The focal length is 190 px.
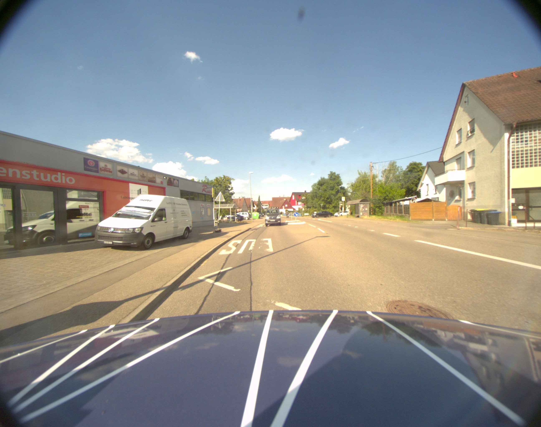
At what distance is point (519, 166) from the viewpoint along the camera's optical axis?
40.6 feet

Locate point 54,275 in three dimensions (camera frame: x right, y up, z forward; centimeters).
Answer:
(-578, -160, 507)

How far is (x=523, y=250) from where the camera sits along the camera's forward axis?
19.9 ft

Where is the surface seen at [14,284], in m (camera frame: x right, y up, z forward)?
(-6.04, -1.61, 4.47)

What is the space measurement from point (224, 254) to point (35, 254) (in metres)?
6.73

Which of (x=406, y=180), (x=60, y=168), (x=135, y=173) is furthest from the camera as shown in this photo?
(x=406, y=180)

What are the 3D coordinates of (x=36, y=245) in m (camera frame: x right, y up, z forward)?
(-10.53, -1.34, 8.50)

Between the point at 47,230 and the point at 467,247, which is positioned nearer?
the point at 467,247

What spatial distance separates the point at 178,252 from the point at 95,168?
752 centimetres

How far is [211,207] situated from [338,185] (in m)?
38.8

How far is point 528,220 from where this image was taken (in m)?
12.6

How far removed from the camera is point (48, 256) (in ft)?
22.6

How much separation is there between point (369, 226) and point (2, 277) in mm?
18038

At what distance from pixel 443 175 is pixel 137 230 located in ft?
83.1

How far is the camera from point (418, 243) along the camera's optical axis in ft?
26.1

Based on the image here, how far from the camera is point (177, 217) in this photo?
10412 mm

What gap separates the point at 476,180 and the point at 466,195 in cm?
214

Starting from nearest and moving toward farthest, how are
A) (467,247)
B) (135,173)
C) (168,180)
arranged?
(467,247) → (135,173) → (168,180)

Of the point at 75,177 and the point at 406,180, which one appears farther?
the point at 406,180

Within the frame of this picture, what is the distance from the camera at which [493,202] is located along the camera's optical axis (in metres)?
13.7

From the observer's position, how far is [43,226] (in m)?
8.66

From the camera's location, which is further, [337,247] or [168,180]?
[168,180]

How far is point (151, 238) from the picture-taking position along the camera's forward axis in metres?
8.31
